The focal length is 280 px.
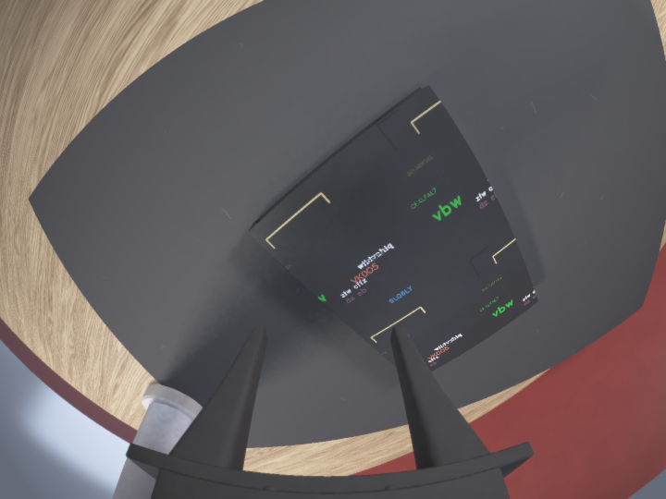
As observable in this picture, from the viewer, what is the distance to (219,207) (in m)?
0.176

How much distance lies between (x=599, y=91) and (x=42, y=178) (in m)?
0.489

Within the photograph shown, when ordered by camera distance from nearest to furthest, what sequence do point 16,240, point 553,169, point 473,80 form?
point 473,80, point 553,169, point 16,240

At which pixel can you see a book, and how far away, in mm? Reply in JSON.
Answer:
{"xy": [403, 236], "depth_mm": 170}

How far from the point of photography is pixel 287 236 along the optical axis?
0.169m

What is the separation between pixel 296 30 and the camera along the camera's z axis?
0.127 m

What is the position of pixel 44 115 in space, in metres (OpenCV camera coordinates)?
(-0.247, -0.115, 0.131)

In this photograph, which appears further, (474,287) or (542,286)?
(542,286)

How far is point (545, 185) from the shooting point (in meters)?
0.169

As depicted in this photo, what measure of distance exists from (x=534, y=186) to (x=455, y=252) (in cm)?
8.4

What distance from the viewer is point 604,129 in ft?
0.468

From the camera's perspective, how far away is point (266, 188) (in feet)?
0.562

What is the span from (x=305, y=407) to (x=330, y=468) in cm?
23.1

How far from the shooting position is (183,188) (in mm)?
169

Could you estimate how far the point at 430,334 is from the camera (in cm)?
21.0

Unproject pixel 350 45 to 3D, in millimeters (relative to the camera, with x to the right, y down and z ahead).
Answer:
(10, -116, 132)

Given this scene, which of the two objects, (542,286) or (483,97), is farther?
(542,286)
